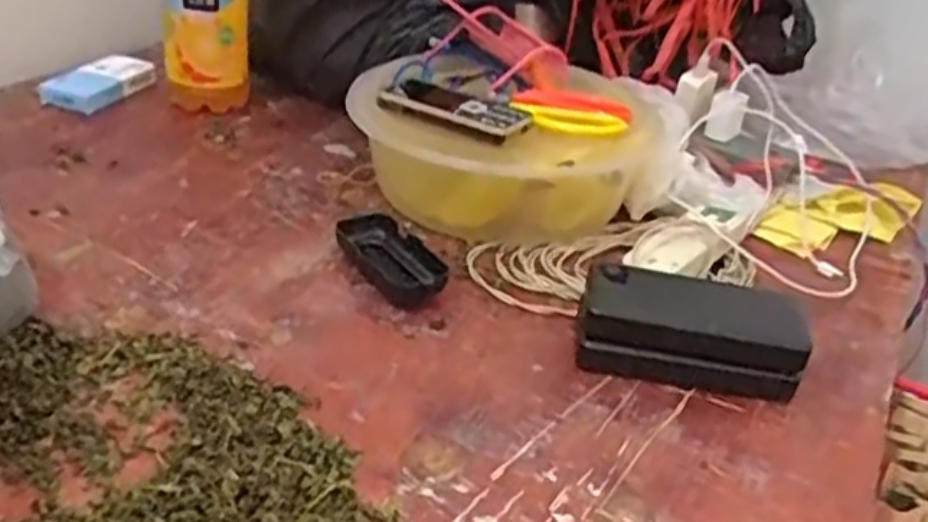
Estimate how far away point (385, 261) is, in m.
0.70
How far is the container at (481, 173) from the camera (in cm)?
84.8
